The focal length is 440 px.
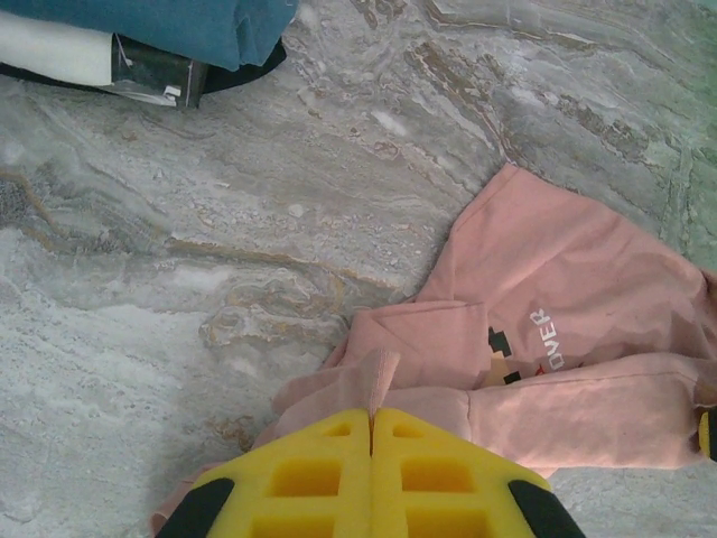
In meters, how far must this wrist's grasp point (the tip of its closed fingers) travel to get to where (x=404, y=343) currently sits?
0.213

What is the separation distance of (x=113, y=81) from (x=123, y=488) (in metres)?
0.237

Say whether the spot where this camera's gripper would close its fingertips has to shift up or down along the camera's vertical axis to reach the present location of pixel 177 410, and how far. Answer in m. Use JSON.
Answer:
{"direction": "down", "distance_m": 0.051}

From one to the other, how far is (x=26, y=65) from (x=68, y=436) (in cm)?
21.0

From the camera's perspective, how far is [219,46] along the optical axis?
0.241 m

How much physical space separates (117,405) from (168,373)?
0.105ft

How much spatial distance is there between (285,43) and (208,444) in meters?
0.300

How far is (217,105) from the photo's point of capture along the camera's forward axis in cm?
31.7

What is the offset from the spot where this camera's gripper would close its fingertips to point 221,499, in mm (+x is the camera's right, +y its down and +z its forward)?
(-21, -4, -34)

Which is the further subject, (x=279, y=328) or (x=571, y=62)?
(x=571, y=62)

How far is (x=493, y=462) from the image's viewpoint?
0.224 ft

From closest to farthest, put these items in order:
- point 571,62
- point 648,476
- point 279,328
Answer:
1. point 279,328
2. point 648,476
3. point 571,62

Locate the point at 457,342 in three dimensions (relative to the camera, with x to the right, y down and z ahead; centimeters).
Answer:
(6.7, 5.2, 31.4)

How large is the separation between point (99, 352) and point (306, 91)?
0.773 ft

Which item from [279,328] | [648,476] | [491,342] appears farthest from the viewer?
[648,476]

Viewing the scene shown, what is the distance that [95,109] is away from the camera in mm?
288

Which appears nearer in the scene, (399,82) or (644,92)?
(399,82)

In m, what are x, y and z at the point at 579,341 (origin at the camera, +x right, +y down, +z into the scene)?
(0.179, 0.059, 0.363)

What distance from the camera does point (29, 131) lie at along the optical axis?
0.272m

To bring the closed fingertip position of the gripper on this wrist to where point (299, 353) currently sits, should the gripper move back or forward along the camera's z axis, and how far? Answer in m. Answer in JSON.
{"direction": "forward", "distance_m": 0.205}

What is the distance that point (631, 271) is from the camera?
1.301 feet

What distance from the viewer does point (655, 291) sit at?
0.390 meters

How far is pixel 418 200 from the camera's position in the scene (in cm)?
35.6

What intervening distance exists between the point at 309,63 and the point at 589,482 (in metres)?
0.405

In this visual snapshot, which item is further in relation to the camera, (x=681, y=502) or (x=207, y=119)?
(x=681, y=502)

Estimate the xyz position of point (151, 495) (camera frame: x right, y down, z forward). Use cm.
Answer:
(-12.3, 13.1, 25.1)

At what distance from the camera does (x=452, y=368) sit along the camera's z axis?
1.014 ft
